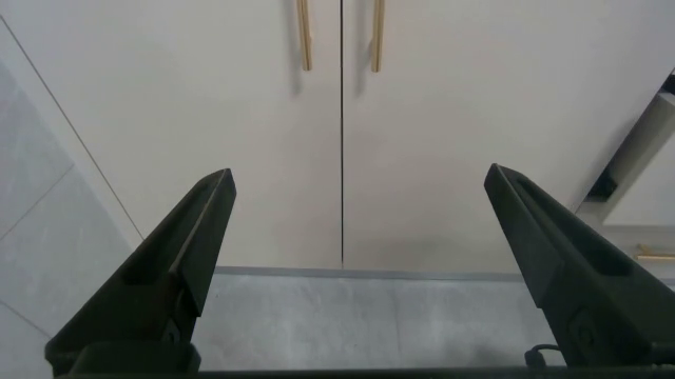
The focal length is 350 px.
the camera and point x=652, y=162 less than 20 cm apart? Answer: No
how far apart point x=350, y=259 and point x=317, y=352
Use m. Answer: Approximately 0.214 m
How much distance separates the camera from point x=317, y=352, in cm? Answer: Approximately 70.6 cm
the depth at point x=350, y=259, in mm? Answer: Approximately 666 mm
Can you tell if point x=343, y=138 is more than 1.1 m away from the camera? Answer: No
